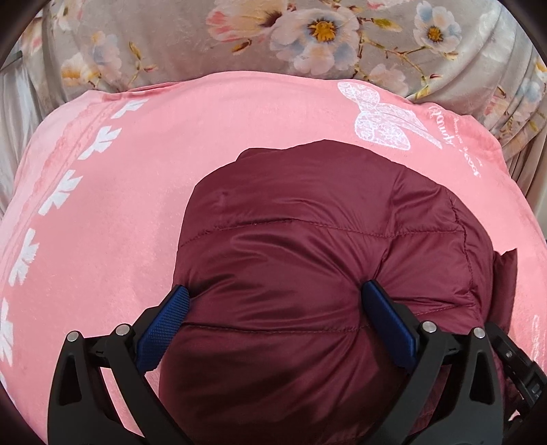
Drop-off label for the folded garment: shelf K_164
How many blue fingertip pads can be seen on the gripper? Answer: Two
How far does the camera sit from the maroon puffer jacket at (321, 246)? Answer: It's about 9.8 cm away.
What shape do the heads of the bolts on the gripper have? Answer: Round
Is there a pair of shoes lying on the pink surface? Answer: No, there are no shoes on the pink surface.
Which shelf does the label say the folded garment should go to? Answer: Shelf K_164
